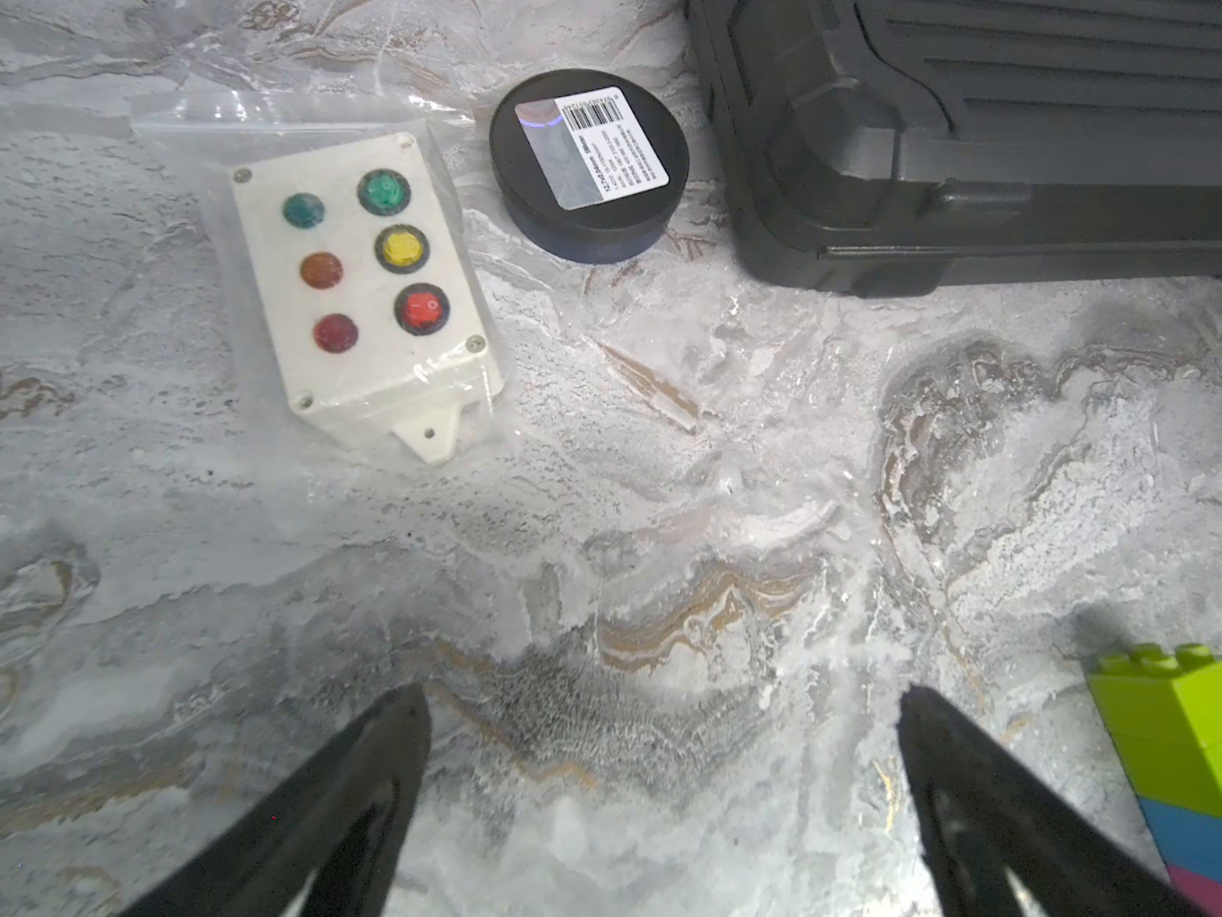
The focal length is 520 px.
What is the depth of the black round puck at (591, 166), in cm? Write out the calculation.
Real size ~ 8.0 cm
Edges: (493, 166), (688, 166)
Size in pixels = 688 - 493 = 195 px
Distance from the camera = focal length * real size / size in pixels = 520 * 8.0 / 195 = 21.3 cm
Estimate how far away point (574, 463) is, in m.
0.193
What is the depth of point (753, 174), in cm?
20.0
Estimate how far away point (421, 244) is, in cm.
16.7
